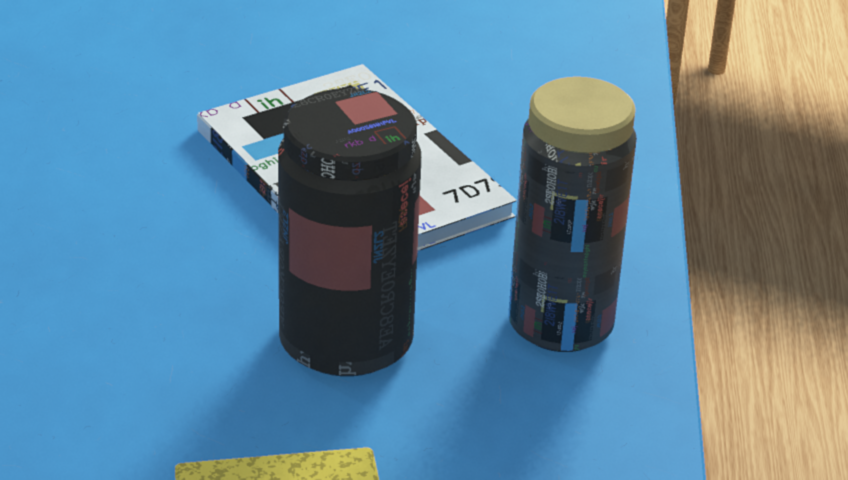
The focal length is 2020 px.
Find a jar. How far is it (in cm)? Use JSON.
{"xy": [348, 231], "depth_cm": 105.5}
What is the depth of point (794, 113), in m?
3.09
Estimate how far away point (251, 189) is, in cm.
126.4
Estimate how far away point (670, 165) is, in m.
1.30
